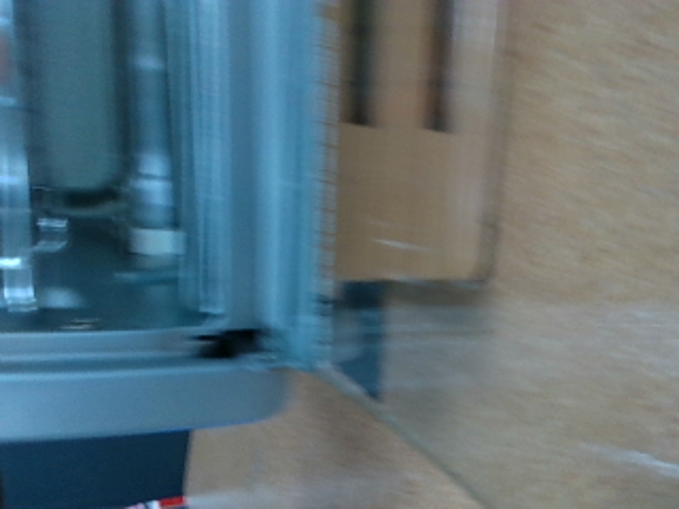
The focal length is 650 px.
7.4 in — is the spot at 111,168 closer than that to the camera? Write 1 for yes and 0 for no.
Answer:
0
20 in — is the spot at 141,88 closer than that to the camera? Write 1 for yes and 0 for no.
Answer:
1
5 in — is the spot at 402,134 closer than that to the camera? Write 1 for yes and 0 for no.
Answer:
0
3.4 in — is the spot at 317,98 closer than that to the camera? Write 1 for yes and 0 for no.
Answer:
0
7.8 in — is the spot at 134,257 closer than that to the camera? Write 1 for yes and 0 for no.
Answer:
0
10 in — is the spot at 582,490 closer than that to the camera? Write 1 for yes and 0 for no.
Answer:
1
